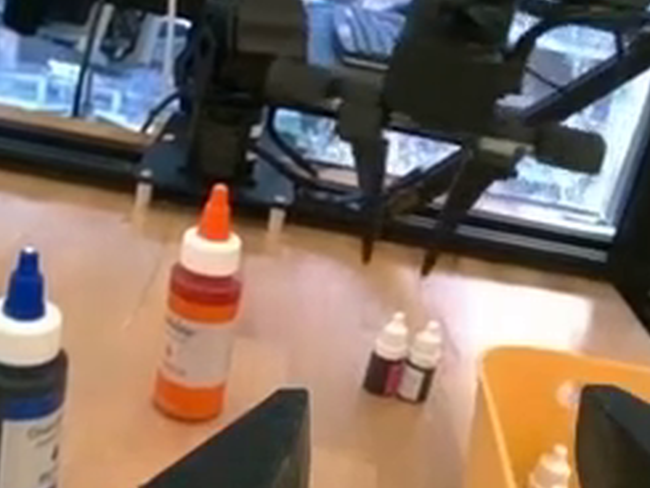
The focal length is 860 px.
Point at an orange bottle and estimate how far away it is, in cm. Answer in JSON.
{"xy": [189, 385], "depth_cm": 43.0}
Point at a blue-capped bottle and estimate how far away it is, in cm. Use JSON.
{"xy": [19, 367], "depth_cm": 30.8}
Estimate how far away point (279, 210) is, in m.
0.709
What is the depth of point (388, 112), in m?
0.463
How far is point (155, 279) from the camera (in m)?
0.582
